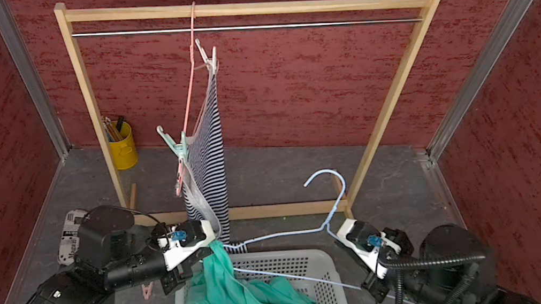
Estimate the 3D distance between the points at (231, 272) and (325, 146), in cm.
70.6
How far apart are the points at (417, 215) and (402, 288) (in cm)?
64.0
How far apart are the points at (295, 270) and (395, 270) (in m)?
0.40
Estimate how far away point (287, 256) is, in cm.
88.1
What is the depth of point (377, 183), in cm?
115.7
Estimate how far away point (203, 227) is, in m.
0.55
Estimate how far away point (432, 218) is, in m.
1.08
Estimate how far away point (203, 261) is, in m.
0.66
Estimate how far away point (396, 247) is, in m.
0.55
